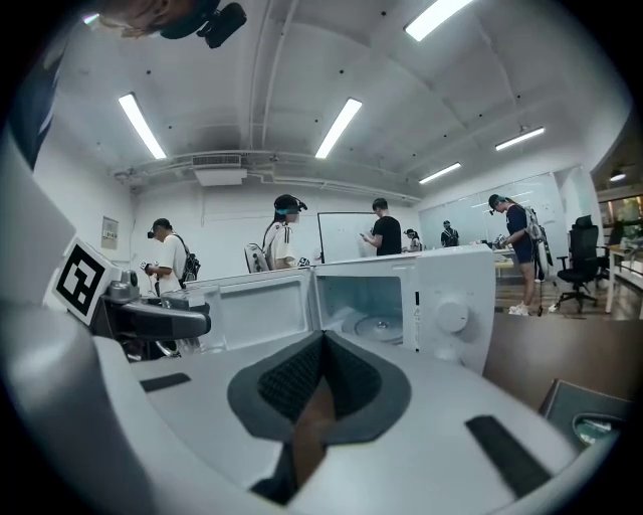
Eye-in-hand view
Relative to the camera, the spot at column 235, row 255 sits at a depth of 117.7 inches.
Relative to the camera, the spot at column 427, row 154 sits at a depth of 140.4 inches.
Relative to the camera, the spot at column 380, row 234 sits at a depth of 80.5 inches.
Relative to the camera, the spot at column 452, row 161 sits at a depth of 137.7 inches.
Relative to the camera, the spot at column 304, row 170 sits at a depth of 132.1 inches.
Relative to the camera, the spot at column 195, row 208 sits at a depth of 105.4 inches.
